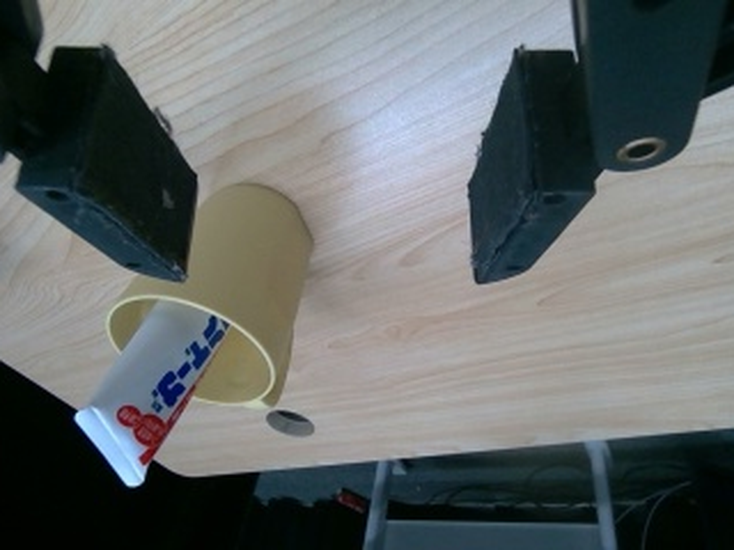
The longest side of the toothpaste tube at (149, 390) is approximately 6.7 centimeters.
